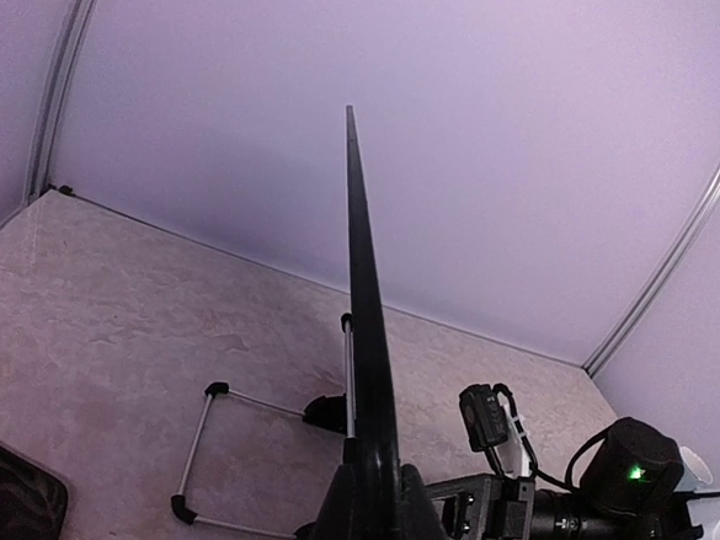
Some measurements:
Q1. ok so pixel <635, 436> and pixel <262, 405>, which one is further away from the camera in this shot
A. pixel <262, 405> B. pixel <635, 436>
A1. A

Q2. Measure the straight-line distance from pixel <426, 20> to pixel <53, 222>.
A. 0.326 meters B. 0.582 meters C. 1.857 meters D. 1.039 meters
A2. B

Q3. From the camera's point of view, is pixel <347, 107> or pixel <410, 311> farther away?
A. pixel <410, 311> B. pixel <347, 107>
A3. A

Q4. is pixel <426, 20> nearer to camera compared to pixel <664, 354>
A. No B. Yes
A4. B

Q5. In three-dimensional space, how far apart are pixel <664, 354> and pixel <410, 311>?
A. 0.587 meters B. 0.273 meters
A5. A

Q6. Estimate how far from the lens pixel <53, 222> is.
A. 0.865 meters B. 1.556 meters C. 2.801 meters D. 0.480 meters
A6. D

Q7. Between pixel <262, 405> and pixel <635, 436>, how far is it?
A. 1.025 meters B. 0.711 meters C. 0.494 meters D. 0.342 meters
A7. D

